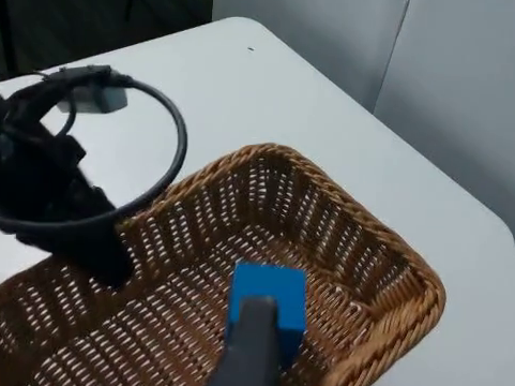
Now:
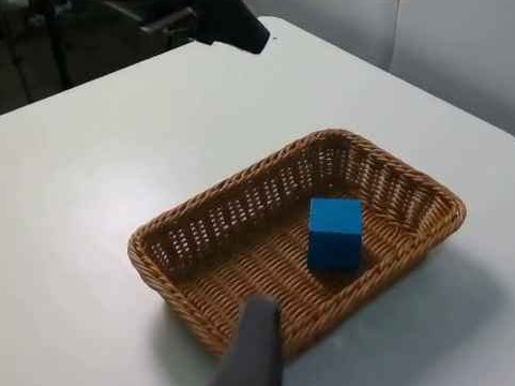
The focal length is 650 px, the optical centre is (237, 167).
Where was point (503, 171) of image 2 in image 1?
[490, 267]
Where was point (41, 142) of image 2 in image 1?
out of view
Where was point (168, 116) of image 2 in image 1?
[114, 139]
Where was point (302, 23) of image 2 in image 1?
[282, 27]
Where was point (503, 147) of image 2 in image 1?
[492, 234]
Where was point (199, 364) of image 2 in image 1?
out of view
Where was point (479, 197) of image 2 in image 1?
[461, 301]
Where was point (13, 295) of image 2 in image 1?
out of view
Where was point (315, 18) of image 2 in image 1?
[298, 26]
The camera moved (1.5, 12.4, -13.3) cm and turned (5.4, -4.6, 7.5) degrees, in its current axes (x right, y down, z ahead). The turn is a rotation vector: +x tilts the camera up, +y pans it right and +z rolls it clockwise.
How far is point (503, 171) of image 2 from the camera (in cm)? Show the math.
In image 1: (490, 267)
Lens distortion: small
Corrected for the turn = (490, 267) rotated by (-5.4, 4.6, -7.5) degrees = (573, 296)
Shift in y = 296 - 171 = 125 px
Pixels from centre = 296 - 167 = 129 px
Depth = (focal length * move down - pixels from centre * move ahead) / shift = (650 * 12.4 - 129 * (-13.3)) / 125 = (8060 - (-1715.7)) / 125 = 9775.7 / 125 = 78.2 cm
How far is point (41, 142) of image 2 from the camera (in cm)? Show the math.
In image 1: out of view, so can't triangulate
Depth ~ 86.0 cm
